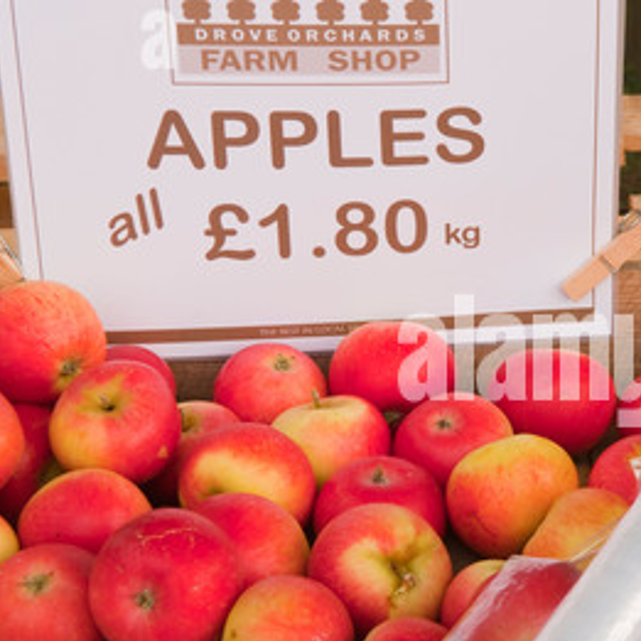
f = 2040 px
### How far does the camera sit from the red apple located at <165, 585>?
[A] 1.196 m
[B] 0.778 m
B

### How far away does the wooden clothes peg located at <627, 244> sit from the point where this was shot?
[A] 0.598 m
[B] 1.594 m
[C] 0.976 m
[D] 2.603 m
C

